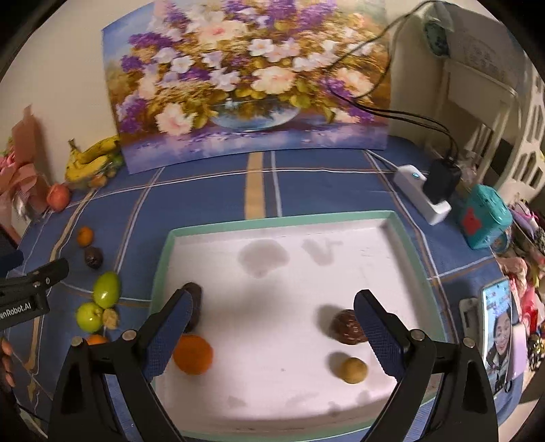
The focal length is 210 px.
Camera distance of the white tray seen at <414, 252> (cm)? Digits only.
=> 20.0
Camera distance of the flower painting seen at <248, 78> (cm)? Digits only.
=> 29.4
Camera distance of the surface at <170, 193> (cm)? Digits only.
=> 32.4
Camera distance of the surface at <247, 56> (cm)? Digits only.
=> 26.6
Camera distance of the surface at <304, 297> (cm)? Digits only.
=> 20.7
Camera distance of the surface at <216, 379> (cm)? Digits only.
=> 15.8
